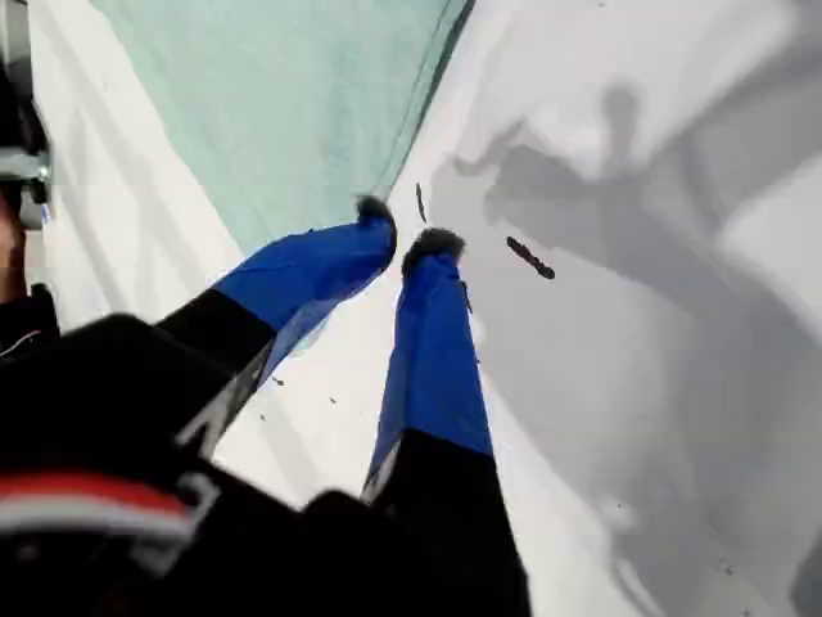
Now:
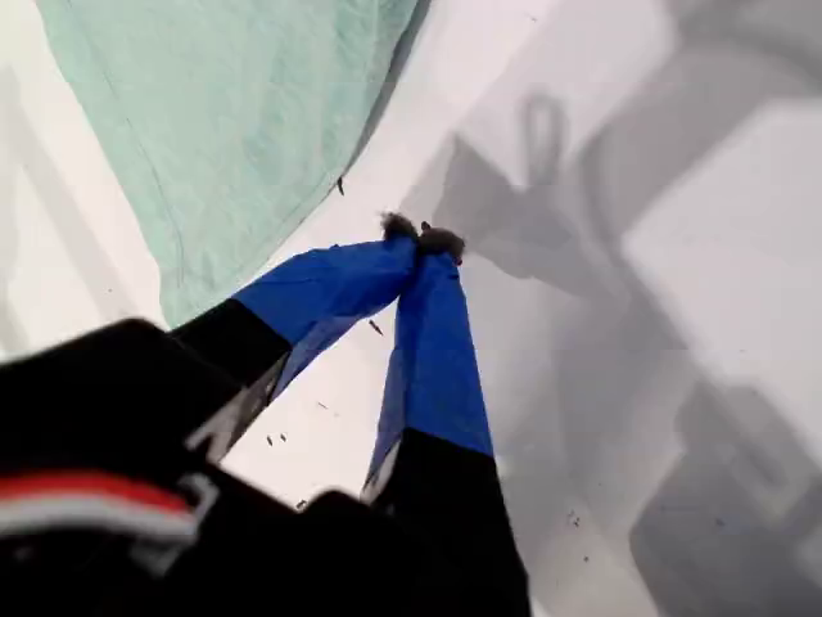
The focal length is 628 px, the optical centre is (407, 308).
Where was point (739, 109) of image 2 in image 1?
out of view
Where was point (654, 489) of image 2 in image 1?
[805, 544]
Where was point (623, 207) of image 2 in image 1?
[722, 197]
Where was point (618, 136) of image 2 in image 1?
[705, 115]
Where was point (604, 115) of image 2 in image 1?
[685, 94]
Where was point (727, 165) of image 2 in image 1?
out of view
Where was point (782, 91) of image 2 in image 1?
out of view
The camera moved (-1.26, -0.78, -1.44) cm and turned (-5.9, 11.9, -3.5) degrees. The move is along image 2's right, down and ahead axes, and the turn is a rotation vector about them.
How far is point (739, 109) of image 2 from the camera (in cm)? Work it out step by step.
Same point in image 1: out of view, so can't triangulate
Estimated depth ≈ 11.7 cm
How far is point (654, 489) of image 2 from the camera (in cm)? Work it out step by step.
Same point in image 1: (805, 544)
Lens distortion: small
Corrected for the turn = (805, 544) rotated by (5.9, -11.9, 3.5) degrees = (621, 471)
Disparity in x = 621 − 654 = -33 px
Pixels from centre = 621 − 407 = 214 px
Depth = (focal length × move right − pixels from centre × move ahead) / disparity = (628 × (-1.26) − 214 × (-1.44)) / (-33) = (-791.28 − (-308.16)) / (-33) = -483.12 / (-33) = 14.6 cm
